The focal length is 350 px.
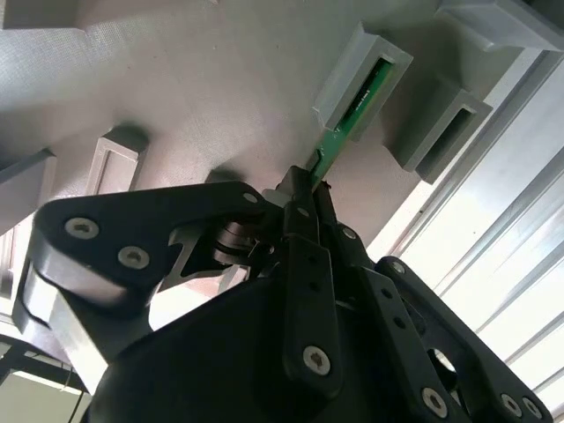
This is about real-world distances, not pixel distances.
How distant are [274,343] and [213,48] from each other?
11.6 cm

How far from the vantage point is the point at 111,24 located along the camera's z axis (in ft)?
0.439

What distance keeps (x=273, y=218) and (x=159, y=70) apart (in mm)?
79

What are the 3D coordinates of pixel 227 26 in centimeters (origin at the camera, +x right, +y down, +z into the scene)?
(-2.0, -7.0, 13.4)

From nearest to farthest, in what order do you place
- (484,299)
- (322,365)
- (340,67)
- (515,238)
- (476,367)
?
(322,365)
(476,367)
(340,67)
(515,238)
(484,299)

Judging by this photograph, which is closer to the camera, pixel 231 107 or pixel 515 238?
pixel 231 107

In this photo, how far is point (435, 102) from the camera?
0.461 feet

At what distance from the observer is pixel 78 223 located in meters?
0.075

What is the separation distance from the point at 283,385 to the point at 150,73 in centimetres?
13.0

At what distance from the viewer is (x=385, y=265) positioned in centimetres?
12.1

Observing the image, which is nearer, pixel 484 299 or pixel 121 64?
pixel 121 64

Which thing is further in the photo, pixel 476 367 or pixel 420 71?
pixel 420 71

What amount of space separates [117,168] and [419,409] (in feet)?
0.473

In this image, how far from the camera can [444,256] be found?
191 mm

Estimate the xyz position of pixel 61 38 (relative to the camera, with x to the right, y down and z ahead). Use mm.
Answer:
(-87, -68, 137)

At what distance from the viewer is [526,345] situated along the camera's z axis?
22.3 centimetres

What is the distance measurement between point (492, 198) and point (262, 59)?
13.0 centimetres

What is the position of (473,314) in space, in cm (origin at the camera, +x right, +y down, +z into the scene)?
(11.8, 6.4, 21.1)

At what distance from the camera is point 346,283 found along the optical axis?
0.106 metres

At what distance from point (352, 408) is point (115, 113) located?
0.144 m

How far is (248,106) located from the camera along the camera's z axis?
14.8 cm

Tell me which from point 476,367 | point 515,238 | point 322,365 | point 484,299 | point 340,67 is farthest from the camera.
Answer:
point 484,299

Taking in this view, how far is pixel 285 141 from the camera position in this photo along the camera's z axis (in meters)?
0.155
